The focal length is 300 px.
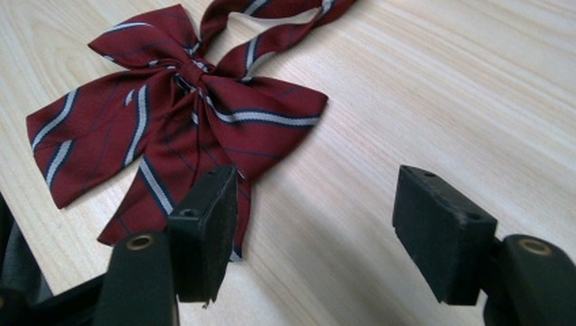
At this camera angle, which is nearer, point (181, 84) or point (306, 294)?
point (306, 294)

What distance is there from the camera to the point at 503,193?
123mm

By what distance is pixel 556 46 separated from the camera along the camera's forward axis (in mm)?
143

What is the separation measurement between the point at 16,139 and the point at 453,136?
236mm

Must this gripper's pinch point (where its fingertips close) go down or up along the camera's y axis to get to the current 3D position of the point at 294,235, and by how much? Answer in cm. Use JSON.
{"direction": "down", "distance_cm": 2.5}

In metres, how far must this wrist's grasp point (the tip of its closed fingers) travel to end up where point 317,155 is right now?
0.031

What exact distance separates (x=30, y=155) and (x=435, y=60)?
0.743 feet

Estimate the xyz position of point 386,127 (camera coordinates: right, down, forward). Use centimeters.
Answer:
(4.7, -1.7, 14.1)

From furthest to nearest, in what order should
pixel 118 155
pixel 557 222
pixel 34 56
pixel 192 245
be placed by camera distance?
1. pixel 34 56
2. pixel 118 155
3. pixel 557 222
4. pixel 192 245

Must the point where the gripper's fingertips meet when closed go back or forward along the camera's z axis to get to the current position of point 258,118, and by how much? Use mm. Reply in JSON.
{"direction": "forward", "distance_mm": 24}

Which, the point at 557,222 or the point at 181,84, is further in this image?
the point at 181,84

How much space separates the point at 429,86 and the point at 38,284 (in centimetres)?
21.4

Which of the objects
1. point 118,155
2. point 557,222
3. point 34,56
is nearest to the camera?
point 557,222

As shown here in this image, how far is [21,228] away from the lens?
0.150 m

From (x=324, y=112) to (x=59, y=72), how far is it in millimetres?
170

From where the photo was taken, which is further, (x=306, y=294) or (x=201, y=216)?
(x=306, y=294)

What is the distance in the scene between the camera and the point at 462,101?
140 millimetres

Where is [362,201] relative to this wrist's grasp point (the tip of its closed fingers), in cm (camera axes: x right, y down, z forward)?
(2.4, 1.1, 1.8)

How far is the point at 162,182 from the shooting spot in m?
0.142

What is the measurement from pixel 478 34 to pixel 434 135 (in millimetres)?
64

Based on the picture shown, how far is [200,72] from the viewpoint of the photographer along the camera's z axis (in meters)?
0.149

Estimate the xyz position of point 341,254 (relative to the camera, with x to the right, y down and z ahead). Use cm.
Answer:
(2.3, 3.9, 12.4)

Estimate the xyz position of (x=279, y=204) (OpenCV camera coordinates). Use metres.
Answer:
(-0.004, 0.019, 0.135)

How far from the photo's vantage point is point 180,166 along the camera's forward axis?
0.471 ft

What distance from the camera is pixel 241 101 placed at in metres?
0.140

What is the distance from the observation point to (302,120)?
141mm

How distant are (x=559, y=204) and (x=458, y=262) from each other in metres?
0.087
